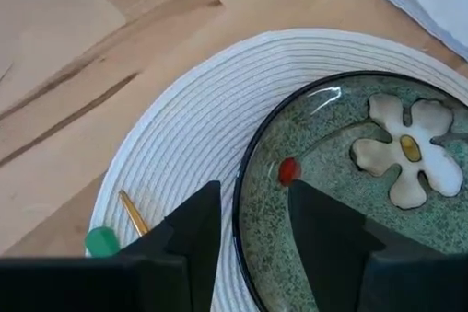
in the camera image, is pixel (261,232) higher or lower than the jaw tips Lower.
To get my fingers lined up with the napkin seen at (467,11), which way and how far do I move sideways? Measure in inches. 8.0 in right.
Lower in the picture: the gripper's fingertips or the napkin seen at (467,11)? The gripper's fingertips.
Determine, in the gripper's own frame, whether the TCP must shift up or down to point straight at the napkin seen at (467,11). Up.
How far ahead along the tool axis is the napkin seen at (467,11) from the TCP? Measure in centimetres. 19.0 cm.
